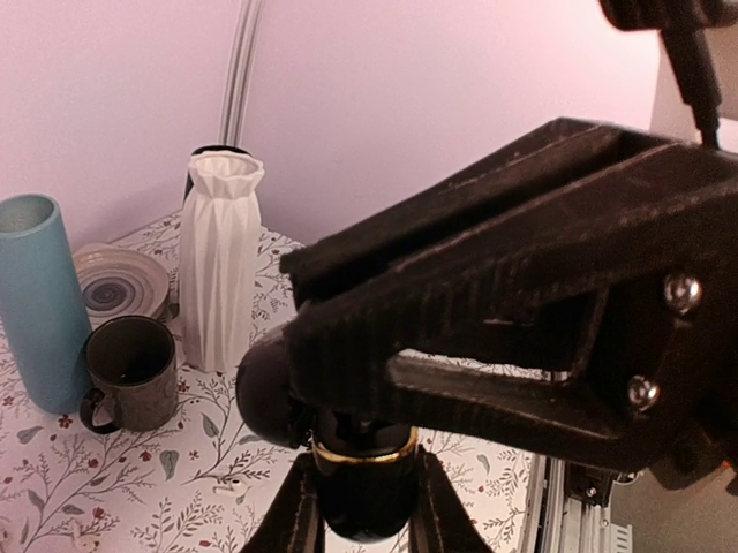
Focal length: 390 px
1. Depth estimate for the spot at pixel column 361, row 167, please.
around 0.660 m
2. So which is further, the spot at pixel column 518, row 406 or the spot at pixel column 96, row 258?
the spot at pixel column 96, row 258
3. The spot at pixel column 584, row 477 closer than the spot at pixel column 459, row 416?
no
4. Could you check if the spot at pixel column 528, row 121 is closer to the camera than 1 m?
yes
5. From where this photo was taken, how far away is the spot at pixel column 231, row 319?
around 0.389 m
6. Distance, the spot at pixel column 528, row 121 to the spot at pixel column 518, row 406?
around 0.559 m
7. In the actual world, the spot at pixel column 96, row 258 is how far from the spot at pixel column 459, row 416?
around 0.602 m
